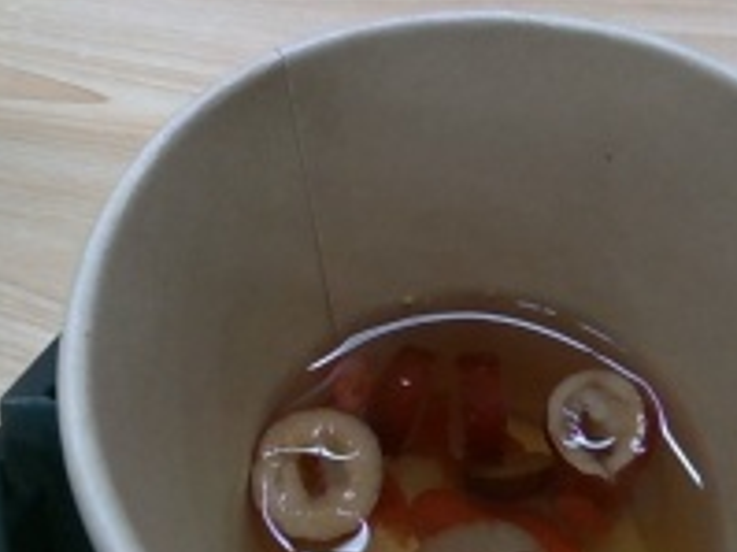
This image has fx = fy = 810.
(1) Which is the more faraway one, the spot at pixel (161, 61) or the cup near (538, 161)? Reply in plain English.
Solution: Of the spot at pixel (161, 61) and the cup near (538, 161), the one sitting further away is the spot at pixel (161, 61).
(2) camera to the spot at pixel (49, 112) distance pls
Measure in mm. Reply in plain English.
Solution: In camera coordinates, the spot at pixel (49, 112) has a depth of 221 mm.
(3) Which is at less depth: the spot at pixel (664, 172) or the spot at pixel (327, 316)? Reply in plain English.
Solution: Between the spot at pixel (664, 172) and the spot at pixel (327, 316), the one closer to the camera is the spot at pixel (664, 172).
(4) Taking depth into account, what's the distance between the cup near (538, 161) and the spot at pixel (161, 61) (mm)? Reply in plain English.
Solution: The real-world distance between the cup near (538, 161) and the spot at pixel (161, 61) is approximately 155 mm.
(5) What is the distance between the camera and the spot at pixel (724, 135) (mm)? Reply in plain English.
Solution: The distance between the camera and the spot at pixel (724, 135) comes out to 90 mm.
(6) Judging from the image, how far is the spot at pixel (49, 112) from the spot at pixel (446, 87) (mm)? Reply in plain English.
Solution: distance from the spot at pixel (49, 112) to the spot at pixel (446, 87) is roughly 154 mm
